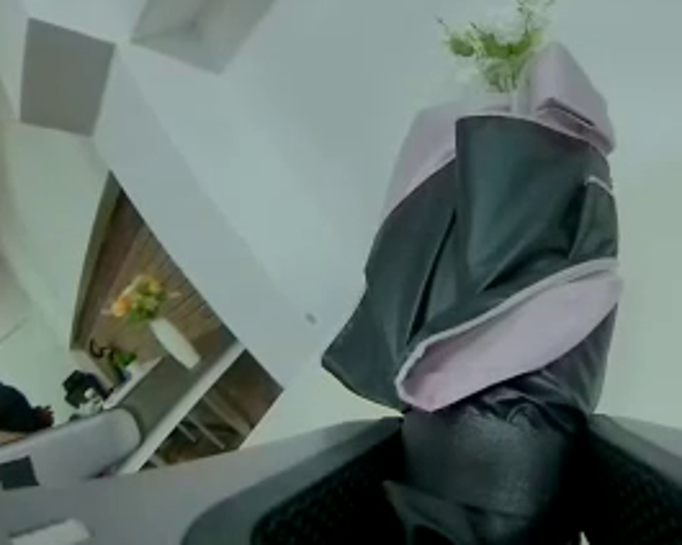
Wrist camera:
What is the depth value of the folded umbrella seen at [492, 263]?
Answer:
9.7 cm
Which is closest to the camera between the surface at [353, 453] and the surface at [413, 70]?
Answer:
The surface at [353, 453]
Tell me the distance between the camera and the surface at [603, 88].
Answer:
44.1 cm
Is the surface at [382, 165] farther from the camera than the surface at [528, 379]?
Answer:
Yep
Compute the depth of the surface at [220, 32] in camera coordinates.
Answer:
83.0 cm
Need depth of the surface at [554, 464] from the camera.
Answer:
8.8 cm
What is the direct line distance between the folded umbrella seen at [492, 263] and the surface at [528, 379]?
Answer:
3.2 cm
